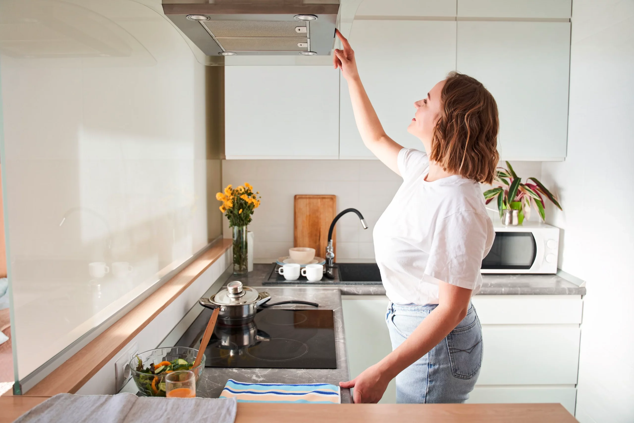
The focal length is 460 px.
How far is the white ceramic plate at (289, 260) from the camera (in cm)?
255.1
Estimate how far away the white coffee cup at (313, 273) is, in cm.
229.1
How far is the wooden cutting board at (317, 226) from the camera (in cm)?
271.1
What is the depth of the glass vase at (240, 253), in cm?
243.9
